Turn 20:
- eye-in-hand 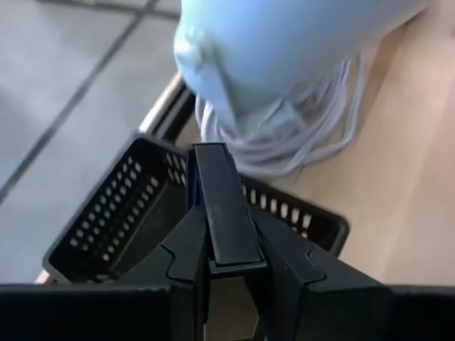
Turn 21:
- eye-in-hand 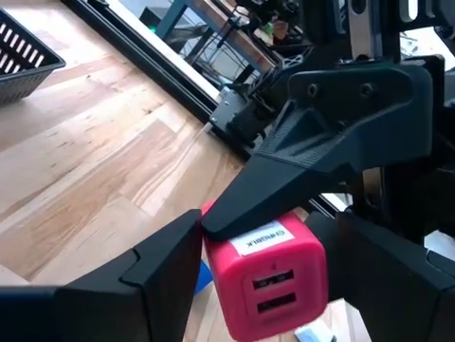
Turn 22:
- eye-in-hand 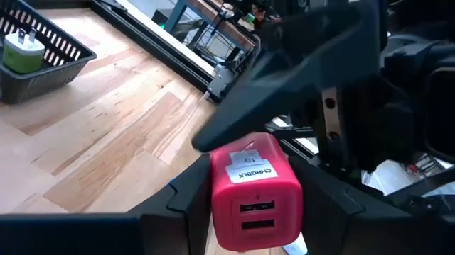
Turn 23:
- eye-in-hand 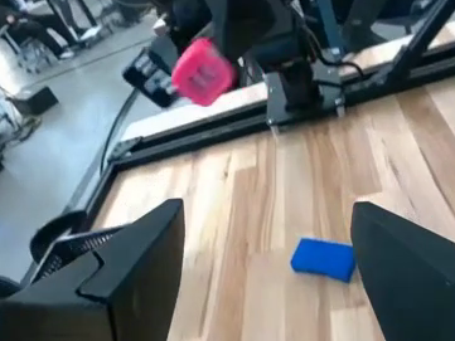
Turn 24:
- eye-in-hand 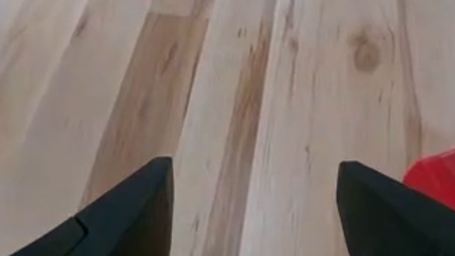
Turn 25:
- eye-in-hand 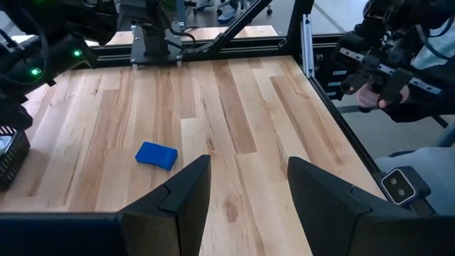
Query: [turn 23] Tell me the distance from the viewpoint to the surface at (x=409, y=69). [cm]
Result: 58.8 centimetres.
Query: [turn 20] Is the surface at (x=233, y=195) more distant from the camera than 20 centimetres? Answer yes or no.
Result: No.
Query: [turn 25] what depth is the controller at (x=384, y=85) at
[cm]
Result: 36.8 centimetres.
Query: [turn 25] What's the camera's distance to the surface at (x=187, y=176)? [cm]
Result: 8.2 centimetres.
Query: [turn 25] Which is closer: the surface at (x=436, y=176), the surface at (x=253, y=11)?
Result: The surface at (x=253, y=11).
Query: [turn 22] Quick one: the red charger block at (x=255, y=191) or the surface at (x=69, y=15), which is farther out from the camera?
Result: The surface at (x=69, y=15).
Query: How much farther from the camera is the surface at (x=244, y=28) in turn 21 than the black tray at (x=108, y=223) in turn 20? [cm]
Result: 112.8 centimetres.
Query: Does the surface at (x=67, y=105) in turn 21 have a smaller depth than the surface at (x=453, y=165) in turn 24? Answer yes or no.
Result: No.
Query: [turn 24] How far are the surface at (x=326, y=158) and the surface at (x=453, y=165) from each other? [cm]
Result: 6.5 centimetres.
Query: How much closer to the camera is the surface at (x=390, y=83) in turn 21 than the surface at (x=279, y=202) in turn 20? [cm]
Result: 8.4 centimetres.
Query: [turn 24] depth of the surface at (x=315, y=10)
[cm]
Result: 33.3 centimetres.
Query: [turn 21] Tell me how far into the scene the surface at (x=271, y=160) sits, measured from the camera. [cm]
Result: 10.7 centimetres.
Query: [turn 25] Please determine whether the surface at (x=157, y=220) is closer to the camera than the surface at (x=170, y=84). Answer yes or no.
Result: Yes.
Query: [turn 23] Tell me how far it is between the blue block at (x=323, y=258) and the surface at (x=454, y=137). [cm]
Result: 23.4 centimetres.
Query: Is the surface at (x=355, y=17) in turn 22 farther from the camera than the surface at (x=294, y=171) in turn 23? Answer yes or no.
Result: No.
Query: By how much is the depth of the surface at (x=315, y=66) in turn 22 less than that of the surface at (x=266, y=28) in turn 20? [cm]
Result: 5.2 centimetres.
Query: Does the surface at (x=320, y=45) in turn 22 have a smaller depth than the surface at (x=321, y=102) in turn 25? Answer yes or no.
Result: Yes.
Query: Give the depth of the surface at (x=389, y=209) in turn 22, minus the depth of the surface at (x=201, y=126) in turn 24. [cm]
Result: -21.7 centimetres.
